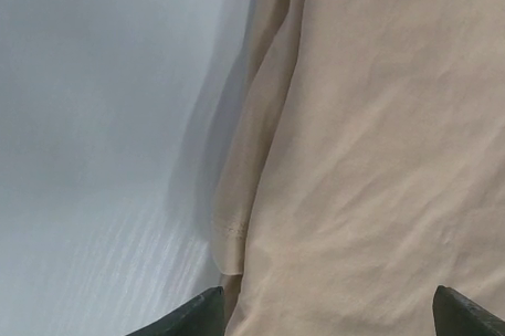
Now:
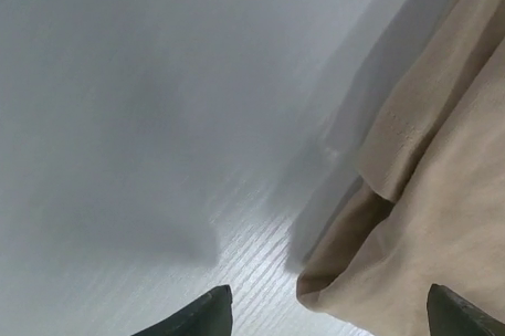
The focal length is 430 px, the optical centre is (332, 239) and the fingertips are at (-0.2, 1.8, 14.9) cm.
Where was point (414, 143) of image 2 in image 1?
[236, 231]
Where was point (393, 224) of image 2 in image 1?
[245, 290]
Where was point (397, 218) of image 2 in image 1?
[247, 285]
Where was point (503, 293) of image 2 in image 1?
[372, 310]
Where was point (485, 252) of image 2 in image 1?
[340, 284]
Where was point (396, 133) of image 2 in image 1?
[221, 228]
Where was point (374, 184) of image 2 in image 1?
[220, 266]
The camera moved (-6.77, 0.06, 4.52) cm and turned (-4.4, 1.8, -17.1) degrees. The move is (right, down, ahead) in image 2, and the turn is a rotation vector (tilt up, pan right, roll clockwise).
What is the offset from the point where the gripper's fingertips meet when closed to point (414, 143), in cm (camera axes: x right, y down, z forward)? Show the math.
Same point in image 1: (236, 231)
Lens distortion: small
Corrected for the turn = (236, 231) rotated by (4.4, -1.8, 17.1) degrees = (233, 168)
Disparity in x = 233 - 414 = -181 px
Pixels from centre = 233 - 332 = -99 px
Depth = (focal length * move right - pixels from centre * move ahead) / disparity = (430 * (-6.77) - (-99) * 4.52) / (-181) = (-2911.1 - (-447.48)) / (-181) = -2463.62 / (-181) = 13.6 cm
Right of the camera = (x - centre x) * depth / focal length = (414 - 332) * 13.6 / 430 = 2.6 cm
Down from the camera = (y - centre y) * depth / focal length = (143 - 239) * 13.6 / 430 = -3.0 cm
Offset = (right, down, depth) - fingertips = (2.6, -3.0, 13.6) - (-0.2, 1.8, 14.9) = (2.8, -4.8, -1.3) cm
Is that point where the fingertips would close? no
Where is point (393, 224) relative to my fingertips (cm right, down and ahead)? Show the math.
Same point in image 1: (245, 290)
Lens distortion: small
Corrected for the turn = (245, 290) rotated by (4.4, -1.8, 17.1) degrees = (225, 228)
Disparity in x = 225 - 393 = -168 px
Pixels from centre = 225 - 332 = -107 px
Depth = (focal length * move right - pixels from centre * move ahead) / disparity = (430 * (-6.77) - (-107) * 4.52) / (-168) = (-2911.1 - (-483.64)) / (-168) = -2427.46 / (-168) = 14.4 cm
Right of the camera = (x - centre x) * depth / focal length = (393 - 332) * 14.4 / 430 = 2.0 cm
Down from the camera = (y - centre y) * depth / focal length = (224 - 239) * 14.4 / 430 = -0.5 cm
Offset = (right, down, depth) - fingertips = (2.0, -0.5, 14.4) - (-0.2, 1.8, 14.9) = (2.2, -2.3, -0.5) cm
Is that point where the fingertips would close? maybe
